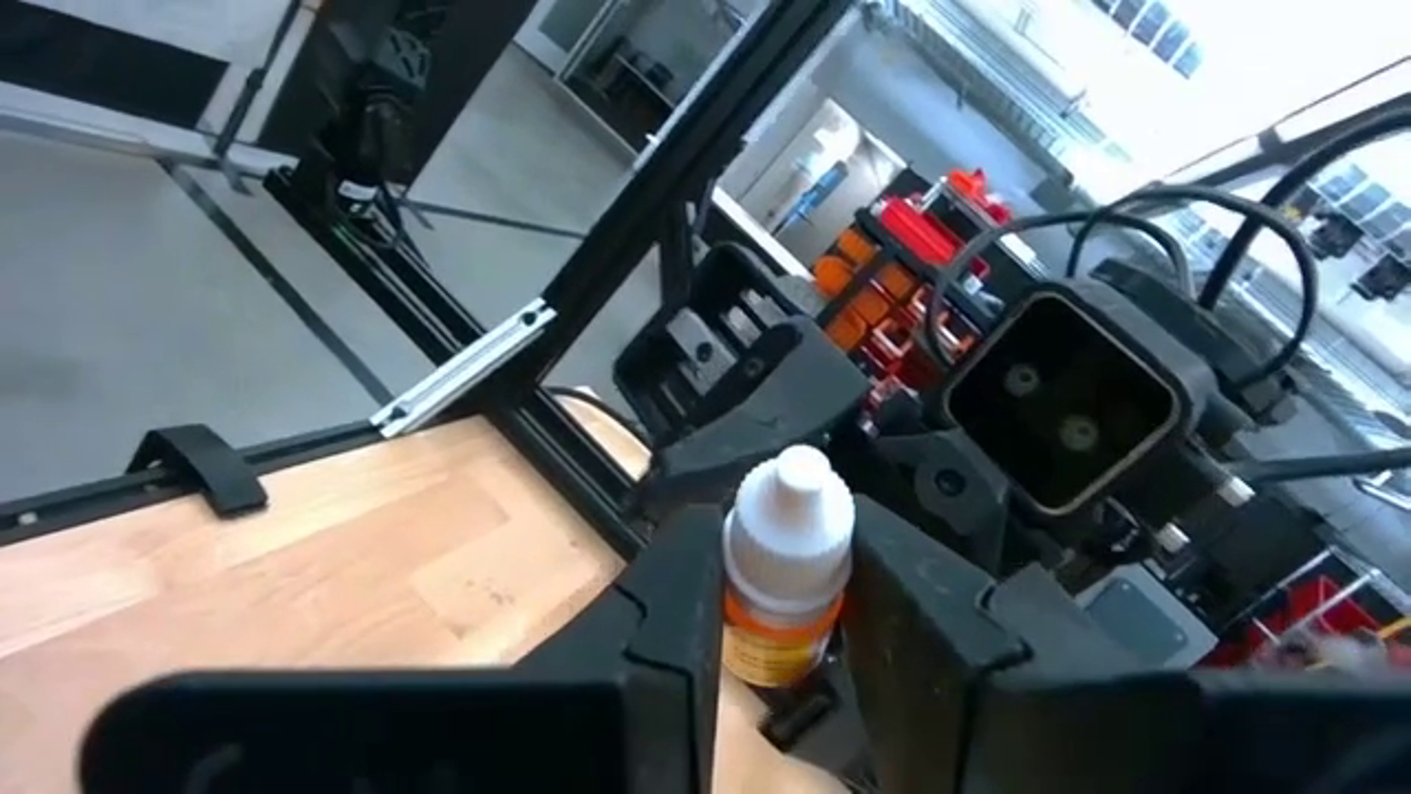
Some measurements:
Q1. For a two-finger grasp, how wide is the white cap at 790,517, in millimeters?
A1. Approximately 16mm.

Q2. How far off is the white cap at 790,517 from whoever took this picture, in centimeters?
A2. Approximately 8.7cm.

